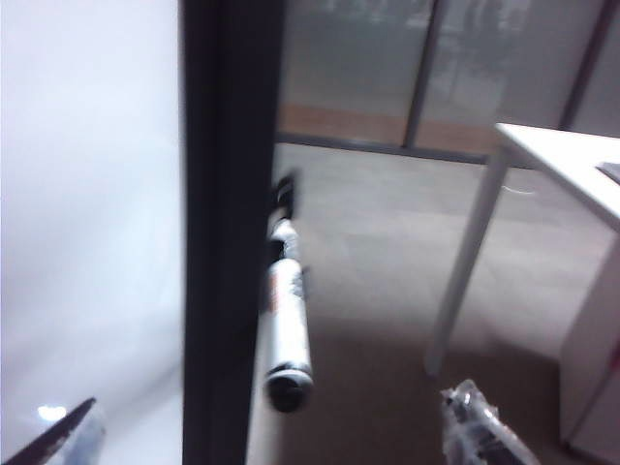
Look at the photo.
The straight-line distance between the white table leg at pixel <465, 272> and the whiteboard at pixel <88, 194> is 111 cm.
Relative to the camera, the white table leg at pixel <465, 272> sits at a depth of 117 cm.
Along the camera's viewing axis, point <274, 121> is 16 cm out.
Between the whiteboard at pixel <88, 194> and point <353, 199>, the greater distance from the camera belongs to point <353, 199>.
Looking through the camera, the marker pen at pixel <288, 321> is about 18 cm away.
